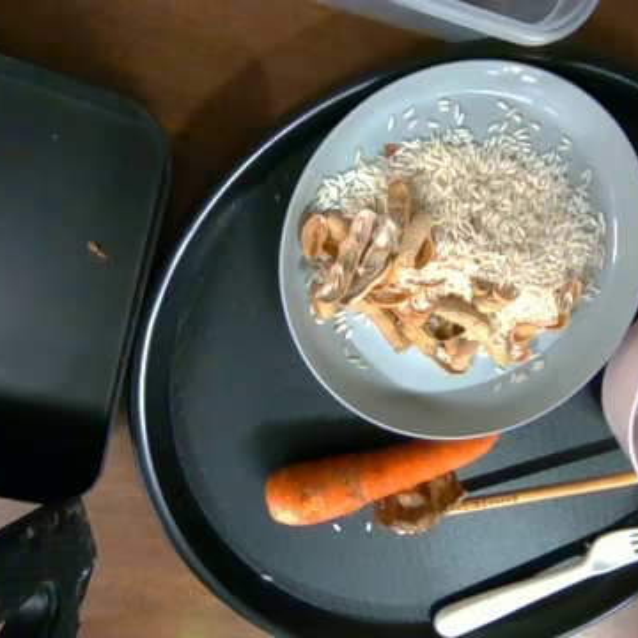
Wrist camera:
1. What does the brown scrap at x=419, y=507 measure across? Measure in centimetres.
Maybe 2.4 centimetres.
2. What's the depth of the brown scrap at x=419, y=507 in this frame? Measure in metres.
The camera is 0.320 metres from the brown scrap at x=419, y=507.
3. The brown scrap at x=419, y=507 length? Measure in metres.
close to 0.050 metres
